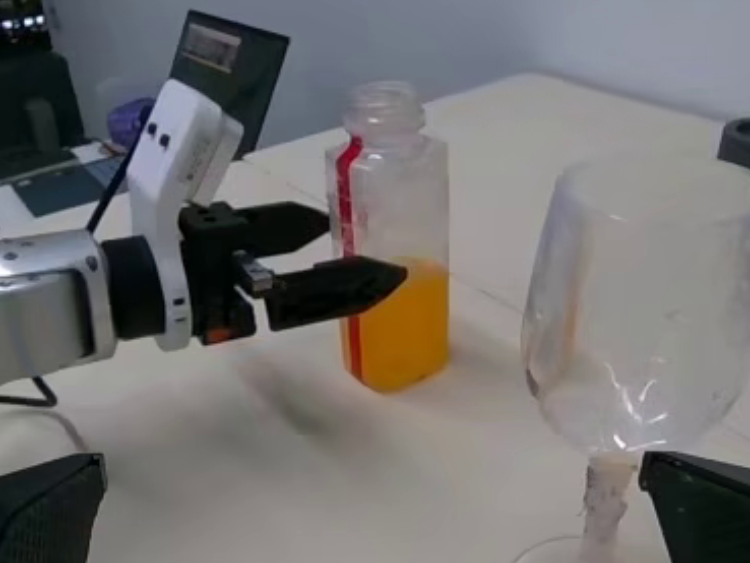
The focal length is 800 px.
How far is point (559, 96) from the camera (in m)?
0.764
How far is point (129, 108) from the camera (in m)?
1.004
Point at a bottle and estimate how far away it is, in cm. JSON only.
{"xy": [395, 242], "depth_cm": 40.0}
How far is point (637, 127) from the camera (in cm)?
69.1
